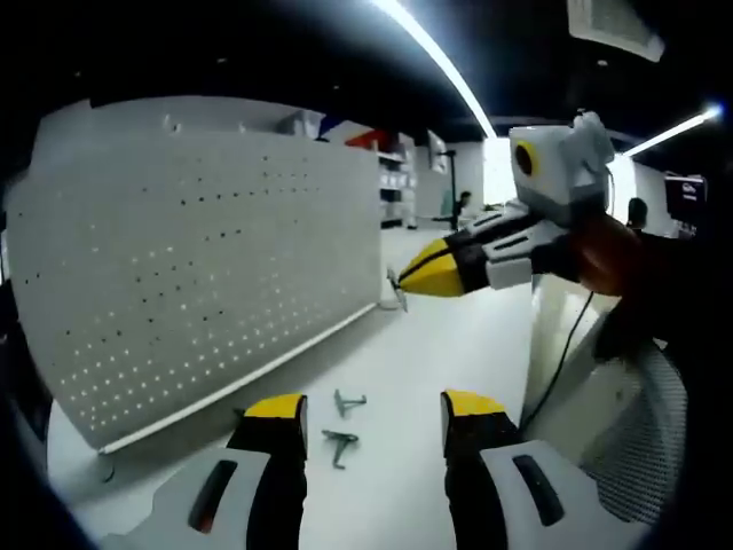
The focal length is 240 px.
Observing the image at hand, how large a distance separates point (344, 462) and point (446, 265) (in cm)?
22.9

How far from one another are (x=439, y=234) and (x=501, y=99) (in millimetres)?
3405

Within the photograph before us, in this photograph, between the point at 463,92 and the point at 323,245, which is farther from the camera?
the point at 463,92

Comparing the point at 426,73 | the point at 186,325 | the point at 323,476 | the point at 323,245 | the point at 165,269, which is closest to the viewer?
the point at 323,476

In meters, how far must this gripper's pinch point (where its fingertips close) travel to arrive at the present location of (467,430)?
0.06

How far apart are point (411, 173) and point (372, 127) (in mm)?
1179

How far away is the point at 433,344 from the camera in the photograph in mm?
430

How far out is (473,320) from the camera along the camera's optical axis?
50.2 cm

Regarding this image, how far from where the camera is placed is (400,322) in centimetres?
51.7

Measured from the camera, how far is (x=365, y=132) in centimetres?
391.7

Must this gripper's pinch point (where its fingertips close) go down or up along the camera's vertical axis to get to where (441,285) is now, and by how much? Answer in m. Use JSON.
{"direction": "up", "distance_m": 0.046}

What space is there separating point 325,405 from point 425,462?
0.15 metres

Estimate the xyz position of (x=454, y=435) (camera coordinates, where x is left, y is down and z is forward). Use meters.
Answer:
(-0.031, 0.058, 0.074)

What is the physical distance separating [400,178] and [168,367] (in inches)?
174.48

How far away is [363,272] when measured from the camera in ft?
1.79

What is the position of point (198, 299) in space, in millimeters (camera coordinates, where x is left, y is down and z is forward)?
(224, 25, 261)

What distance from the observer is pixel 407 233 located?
1.83 meters

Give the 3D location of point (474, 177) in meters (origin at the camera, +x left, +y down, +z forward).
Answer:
(-2.273, -2.238, 4.615)

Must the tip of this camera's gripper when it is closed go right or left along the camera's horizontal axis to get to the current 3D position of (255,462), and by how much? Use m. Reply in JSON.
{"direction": "left", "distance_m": 0.030}

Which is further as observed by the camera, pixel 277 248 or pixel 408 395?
pixel 277 248

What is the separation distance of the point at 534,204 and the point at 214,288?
366 millimetres

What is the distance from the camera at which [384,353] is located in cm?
41.4

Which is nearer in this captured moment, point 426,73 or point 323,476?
point 323,476

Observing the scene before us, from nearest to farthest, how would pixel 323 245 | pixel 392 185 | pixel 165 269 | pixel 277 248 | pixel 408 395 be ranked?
pixel 165 269
pixel 408 395
pixel 277 248
pixel 323 245
pixel 392 185

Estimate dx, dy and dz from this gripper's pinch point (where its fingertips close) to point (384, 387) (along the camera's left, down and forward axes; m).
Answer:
(-0.023, 0.106, 0.205)

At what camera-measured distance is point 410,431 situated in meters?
0.25

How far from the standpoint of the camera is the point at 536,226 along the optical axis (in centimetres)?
13.9
